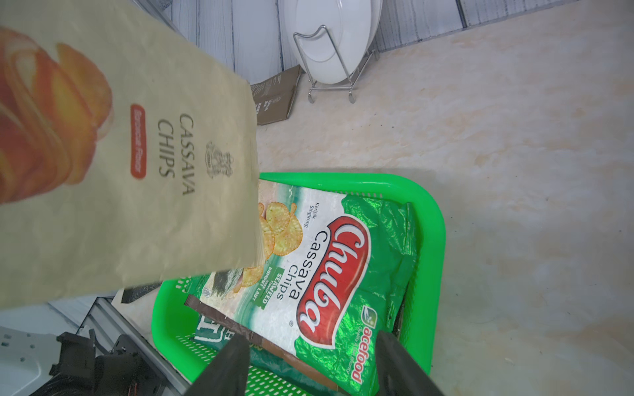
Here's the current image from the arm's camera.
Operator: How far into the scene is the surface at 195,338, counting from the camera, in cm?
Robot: roughly 30 cm
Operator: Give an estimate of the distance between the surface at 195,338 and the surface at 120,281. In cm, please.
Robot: roughly 24 cm
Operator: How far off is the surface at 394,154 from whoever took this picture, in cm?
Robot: roughly 36 cm
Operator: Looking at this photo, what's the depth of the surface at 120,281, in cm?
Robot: roughly 11 cm
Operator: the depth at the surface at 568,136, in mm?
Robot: roughly 262 mm
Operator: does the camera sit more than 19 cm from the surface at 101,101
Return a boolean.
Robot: false
